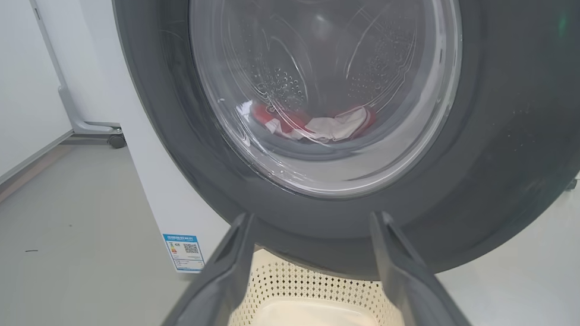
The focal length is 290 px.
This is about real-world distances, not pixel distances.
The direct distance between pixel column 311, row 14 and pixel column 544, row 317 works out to 0.775 metres.
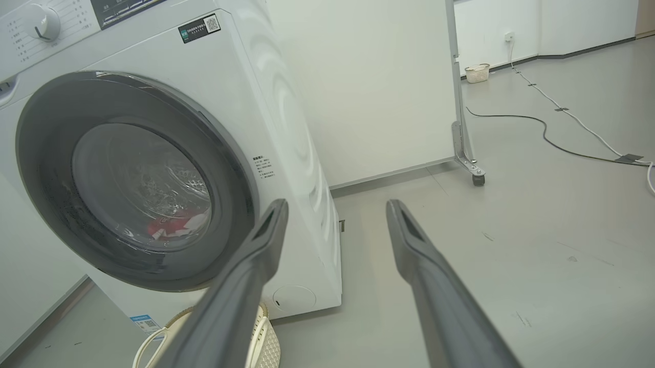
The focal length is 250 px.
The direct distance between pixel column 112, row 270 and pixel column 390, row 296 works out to 0.618 metres.
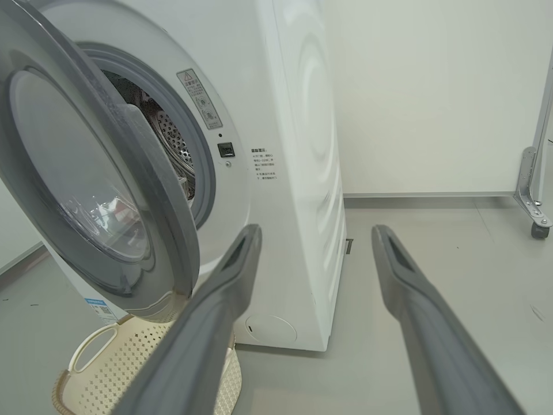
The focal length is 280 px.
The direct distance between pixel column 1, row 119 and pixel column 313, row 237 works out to 0.496 metres.
